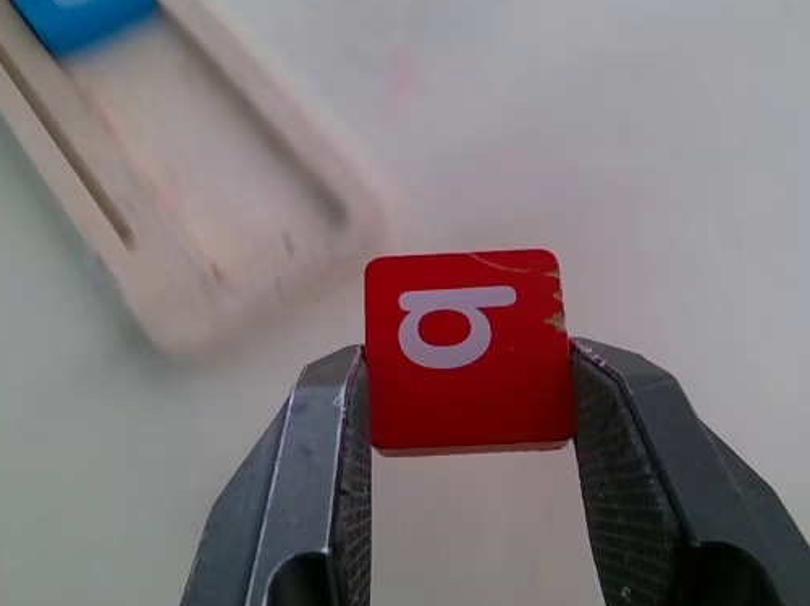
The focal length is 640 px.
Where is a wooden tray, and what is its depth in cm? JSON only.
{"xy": [209, 191], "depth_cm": 15.9}
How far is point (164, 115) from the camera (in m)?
0.169
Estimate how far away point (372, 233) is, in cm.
15.3
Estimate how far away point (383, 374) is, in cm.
9.7
